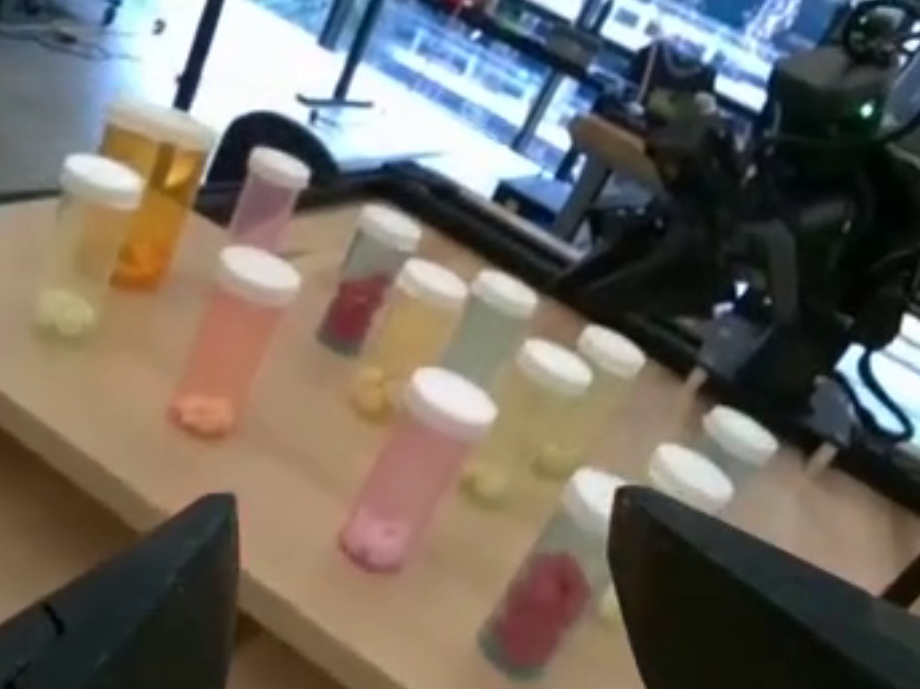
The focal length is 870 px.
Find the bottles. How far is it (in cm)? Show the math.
Location: (403, 462)
Edge pixels: (366, 569), (463, 375)
Size in pixels = √((463 - 366)² + (569 - 375)²) = 217 px
Physical size ≈ 6.7 cm
Depth = focal length · physical size / size in pixels = 870 · 6.7 / 217 = 26.9 cm
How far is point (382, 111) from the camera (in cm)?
391.5
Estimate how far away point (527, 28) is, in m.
3.664
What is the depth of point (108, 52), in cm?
370.8
